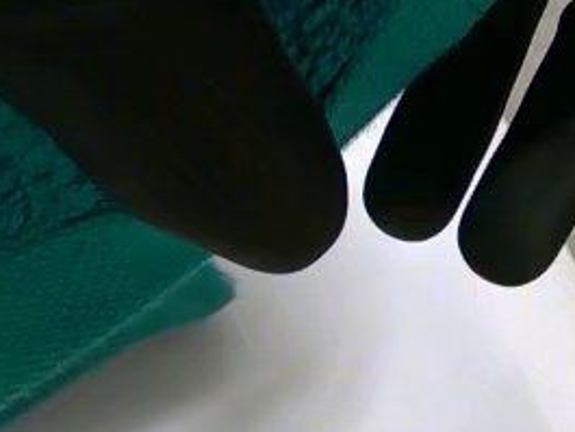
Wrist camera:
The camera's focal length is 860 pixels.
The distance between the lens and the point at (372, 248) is 0.32 metres.
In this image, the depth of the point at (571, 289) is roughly 0.50 metres.
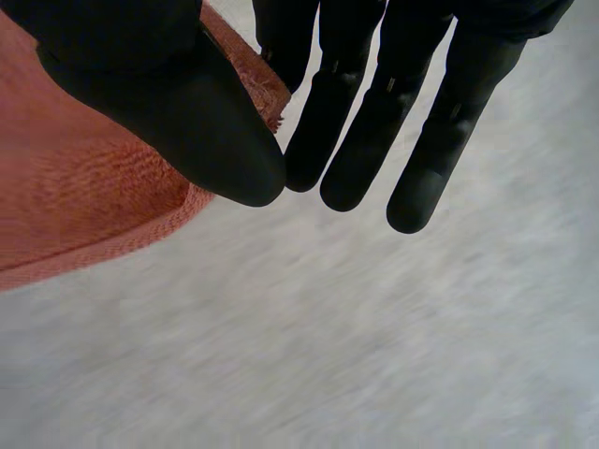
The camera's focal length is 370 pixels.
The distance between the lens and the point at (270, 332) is 0.53 metres.
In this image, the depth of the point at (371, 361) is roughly 0.58 metres.
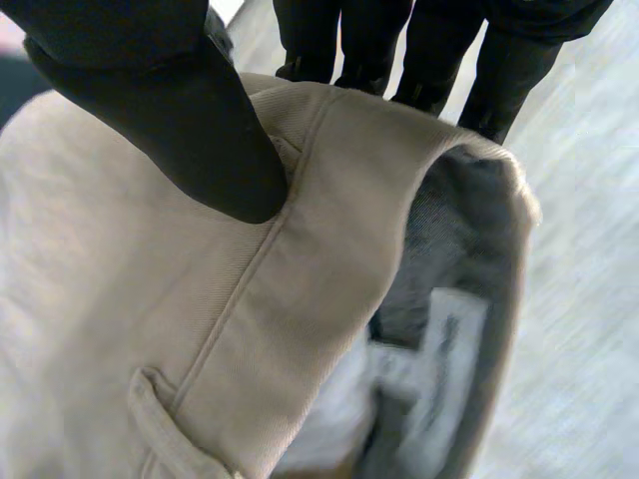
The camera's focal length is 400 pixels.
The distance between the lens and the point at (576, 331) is 0.57 metres.
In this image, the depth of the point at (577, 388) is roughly 0.56 metres.
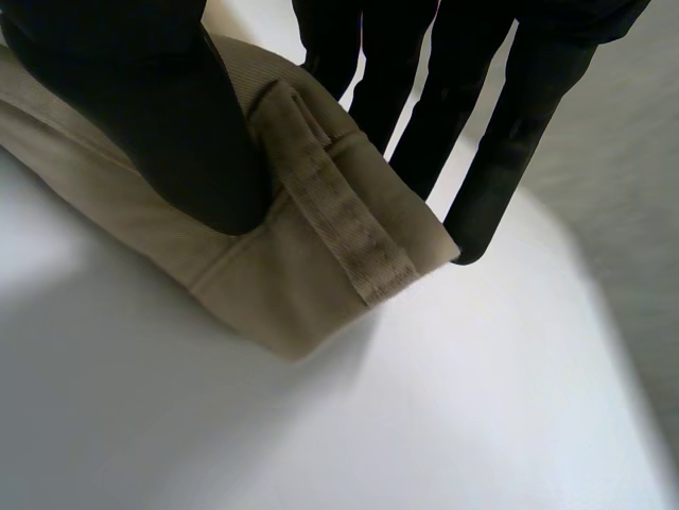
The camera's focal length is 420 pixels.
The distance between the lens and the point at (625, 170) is 0.60 metres.
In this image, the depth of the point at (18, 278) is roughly 0.12 metres.
